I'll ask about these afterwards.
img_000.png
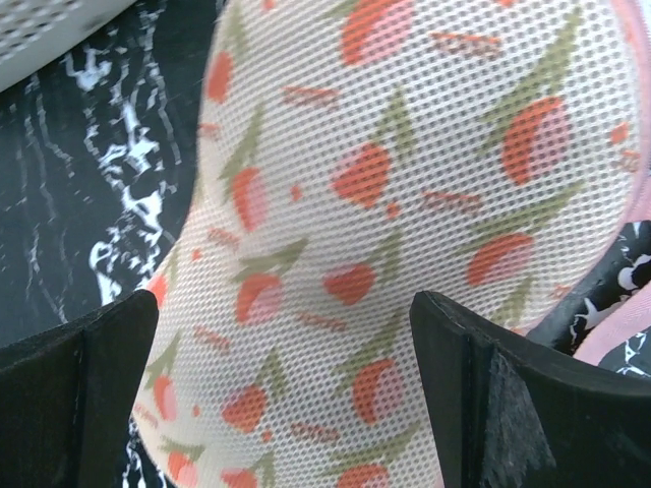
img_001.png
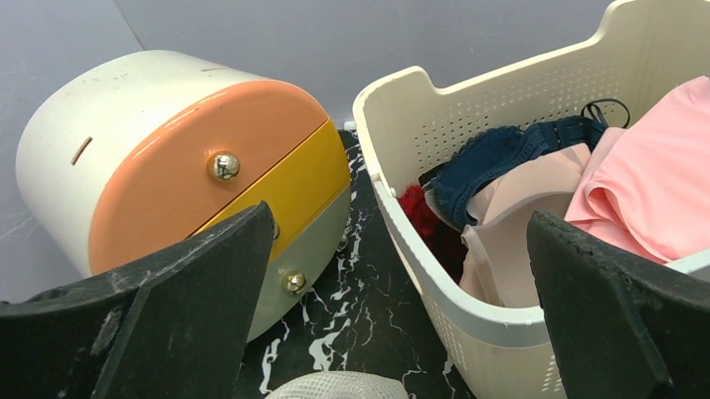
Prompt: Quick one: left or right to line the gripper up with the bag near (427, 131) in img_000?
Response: Right.

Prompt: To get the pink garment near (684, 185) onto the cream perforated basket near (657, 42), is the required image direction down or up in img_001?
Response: Up.

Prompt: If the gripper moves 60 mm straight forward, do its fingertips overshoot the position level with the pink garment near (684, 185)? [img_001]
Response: Nope.

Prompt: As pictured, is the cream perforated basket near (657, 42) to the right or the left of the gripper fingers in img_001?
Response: Right.

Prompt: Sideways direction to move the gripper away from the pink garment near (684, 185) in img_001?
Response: Left.

